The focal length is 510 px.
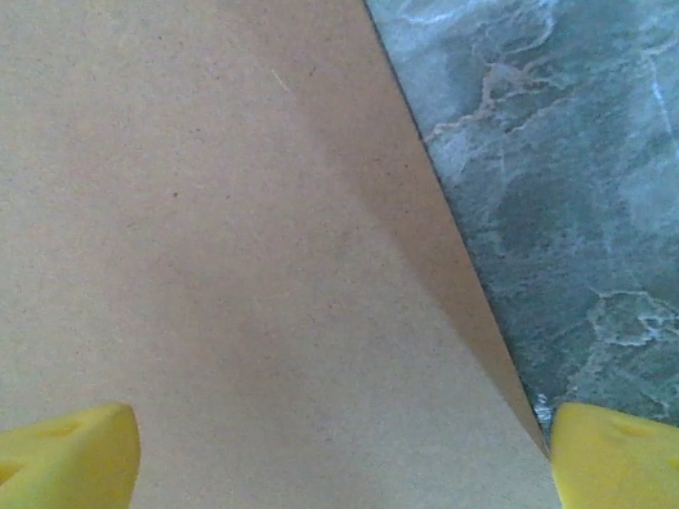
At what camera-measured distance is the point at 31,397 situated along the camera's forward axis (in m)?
0.140

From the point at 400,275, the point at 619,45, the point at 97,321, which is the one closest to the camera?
the point at 619,45

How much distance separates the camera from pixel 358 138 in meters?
0.087

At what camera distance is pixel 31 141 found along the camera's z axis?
11.2 centimetres

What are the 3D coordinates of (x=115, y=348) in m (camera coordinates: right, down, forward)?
(-0.055, 0.023, 0.124)

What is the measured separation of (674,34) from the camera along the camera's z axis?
2.69 inches

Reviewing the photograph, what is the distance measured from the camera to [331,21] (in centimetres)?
8.2

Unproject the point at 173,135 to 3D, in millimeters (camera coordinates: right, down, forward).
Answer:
(-33, -24, 99)

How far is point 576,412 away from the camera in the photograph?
86mm

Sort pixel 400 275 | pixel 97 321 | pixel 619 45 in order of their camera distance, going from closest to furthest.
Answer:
pixel 619 45 < pixel 400 275 < pixel 97 321

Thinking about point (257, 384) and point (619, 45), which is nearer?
point (619, 45)

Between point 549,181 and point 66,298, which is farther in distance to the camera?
point 66,298

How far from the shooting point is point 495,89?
78 mm

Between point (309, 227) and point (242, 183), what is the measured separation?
0.052ft

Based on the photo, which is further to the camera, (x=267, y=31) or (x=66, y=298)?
(x=66, y=298)

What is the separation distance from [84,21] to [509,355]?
10.4 centimetres

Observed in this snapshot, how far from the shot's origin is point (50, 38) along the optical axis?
101mm

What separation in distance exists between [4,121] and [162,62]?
0.151ft

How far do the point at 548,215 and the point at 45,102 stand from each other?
104mm

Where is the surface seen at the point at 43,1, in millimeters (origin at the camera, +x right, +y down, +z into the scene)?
(-60, -51, 99)

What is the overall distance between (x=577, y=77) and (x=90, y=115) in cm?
9.3

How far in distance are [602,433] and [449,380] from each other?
2.8 cm

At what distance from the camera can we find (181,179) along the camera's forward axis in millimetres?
102
